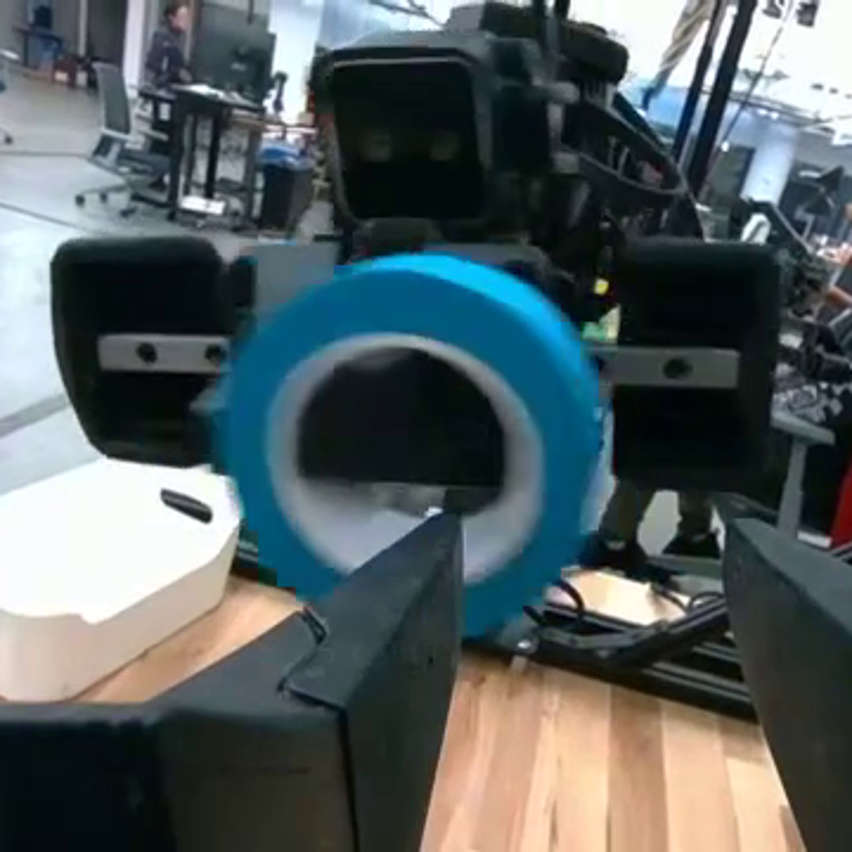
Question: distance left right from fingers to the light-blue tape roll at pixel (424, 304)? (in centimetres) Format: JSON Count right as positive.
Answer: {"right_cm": -2.6}

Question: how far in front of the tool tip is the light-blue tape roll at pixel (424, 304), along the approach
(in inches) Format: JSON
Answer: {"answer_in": 0.9}

